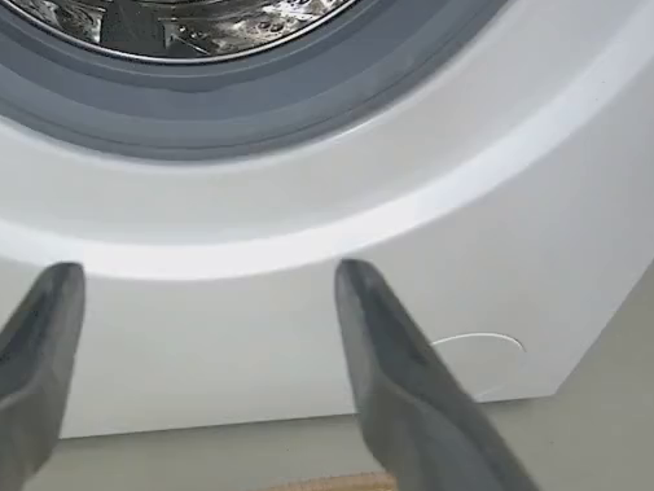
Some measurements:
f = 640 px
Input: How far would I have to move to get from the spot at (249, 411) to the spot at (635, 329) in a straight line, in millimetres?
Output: Approximately 435 mm.
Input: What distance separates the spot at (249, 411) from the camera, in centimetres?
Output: Looks like 54.8 cm.
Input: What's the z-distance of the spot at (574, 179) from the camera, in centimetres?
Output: Estimated at 40.6 cm.
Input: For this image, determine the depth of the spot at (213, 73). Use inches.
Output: The camera is 15.8 in from the spot at (213, 73).
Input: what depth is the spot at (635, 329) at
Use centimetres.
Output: I'd estimate 73.2 cm.
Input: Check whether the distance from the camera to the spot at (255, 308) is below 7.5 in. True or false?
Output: False
